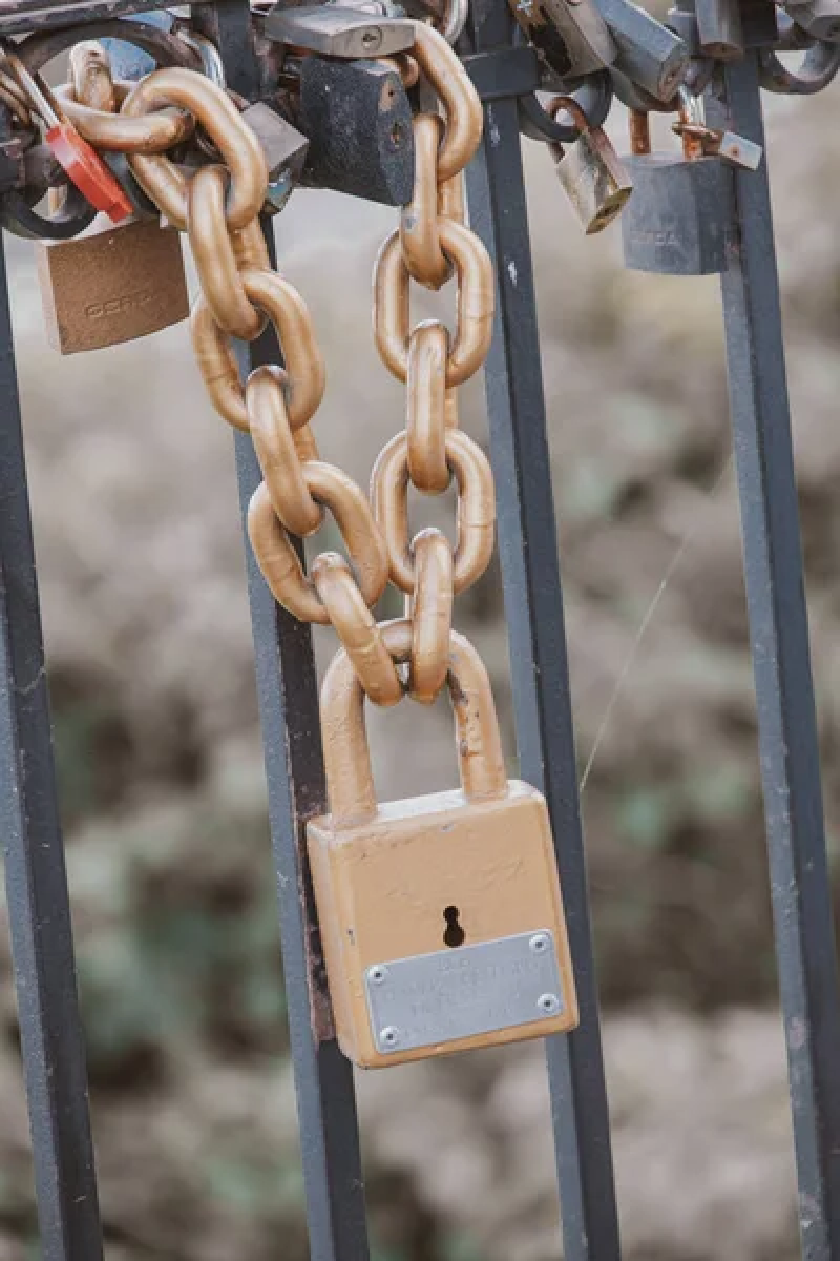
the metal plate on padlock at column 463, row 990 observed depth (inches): 42
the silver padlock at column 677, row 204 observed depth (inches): 49
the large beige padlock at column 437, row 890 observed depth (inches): 42
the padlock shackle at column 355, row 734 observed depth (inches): 42
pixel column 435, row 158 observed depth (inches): 41
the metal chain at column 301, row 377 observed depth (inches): 40
